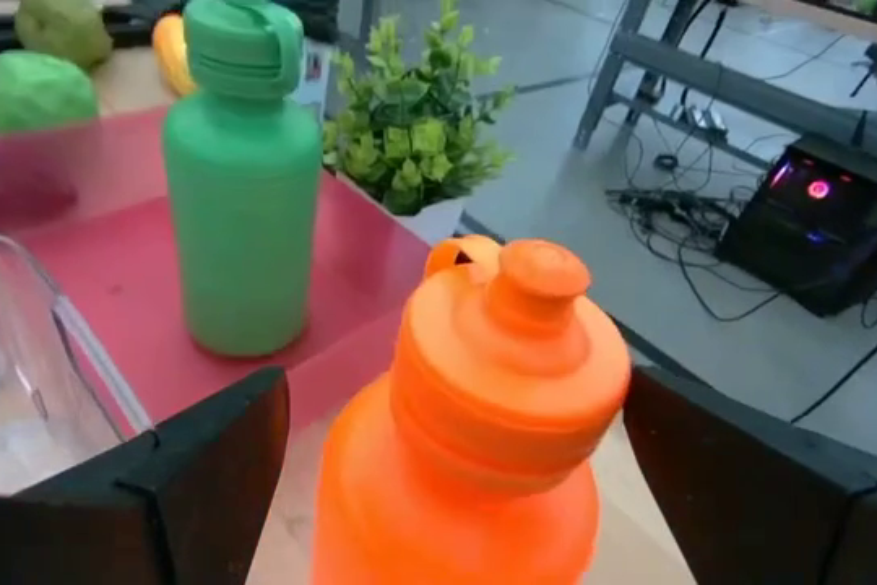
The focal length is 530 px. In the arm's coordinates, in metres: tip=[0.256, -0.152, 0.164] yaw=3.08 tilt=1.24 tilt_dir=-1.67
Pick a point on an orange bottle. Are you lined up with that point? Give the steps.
Orange bottle: at (483, 423)
Where the gripper would land if it went straight down: (454, 386)
Offset right in the picture ≈ 0.000 m
Offset up in the picture ≈ -0.020 m
Picture right, in the arm's axes = (cos(yaw), sin(yaw)) = (cos(3.08), sin(3.08)) = (-0.998, 0.062)
Picture up, in the arm's axes = (-sin(yaw), cos(yaw)) = (-0.062, -0.998)
Move = offset right · picture right + offset up · picture up = 0.000 · (-0.998, 0.062) + (-0.020) · (-0.062, -0.998) = (0.001, 0.020) m
New position = tip + move = (0.256, -0.152) + (0.001, 0.020) = (0.257, -0.132) m
Length of the move = √(0.001² + 0.020²) = 0.02002 m
Lined up (within 0.02 m)? 0.02002 ≥ 0.02, so no
